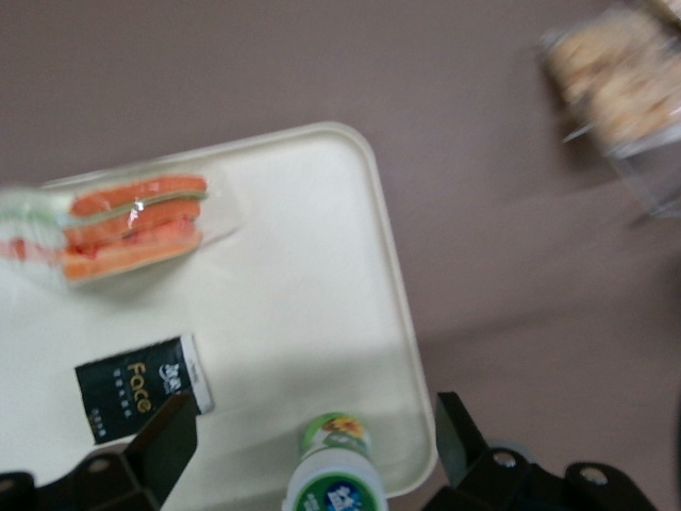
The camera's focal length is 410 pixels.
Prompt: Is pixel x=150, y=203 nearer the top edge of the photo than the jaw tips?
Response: yes

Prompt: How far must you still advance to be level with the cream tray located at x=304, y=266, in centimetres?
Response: 14.9

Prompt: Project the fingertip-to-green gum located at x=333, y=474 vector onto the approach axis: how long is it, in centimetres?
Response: 5.0

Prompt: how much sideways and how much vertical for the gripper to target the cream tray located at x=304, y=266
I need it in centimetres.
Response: left: 2.0, then up: 2.7

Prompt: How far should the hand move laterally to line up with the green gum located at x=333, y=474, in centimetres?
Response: right: 0.3

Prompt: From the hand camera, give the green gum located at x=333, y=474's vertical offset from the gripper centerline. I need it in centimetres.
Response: down: 6.8

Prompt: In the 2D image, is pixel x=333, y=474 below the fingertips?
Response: yes

